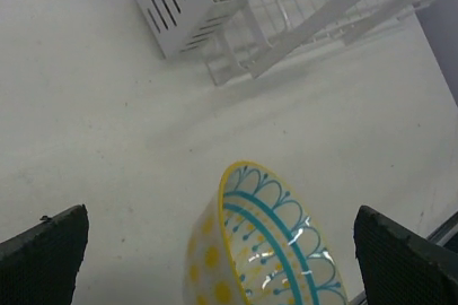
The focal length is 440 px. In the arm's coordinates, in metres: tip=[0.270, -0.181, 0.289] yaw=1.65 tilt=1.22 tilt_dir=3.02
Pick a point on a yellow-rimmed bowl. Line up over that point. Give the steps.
Yellow-rimmed bowl: at (263, 287)
Spot straight below the gripper: (65, 279)
Offset right in the image ~ 0.086 m
Offset up in the image ~ -0.011 m
Image right, in the arm's axes = (cos(yaw), sin(yaw)) = (cos(1.65), sin(1.65)) = (-0.079, 0.997)
Image up, in the arm's axes = (-sin(yaw), cos(yaw)) = (-0.997, -0.079)
Move = offset right * image right + offset up * image up = 0.086 * (-0.079, 0.997) + (-0.011) * (-0.997, -0.079) = (0.004, 0.087) m
Target = tip + move = (0.270, -0.181) + (0.004, 0.087) = (0.274, -0.094) m
Distance to move = sqrt(0.004**2 + 0.087**2) = 0.087 m
Lined up before moving (within 0.02 m)? 0.087 >= 0.02, so no
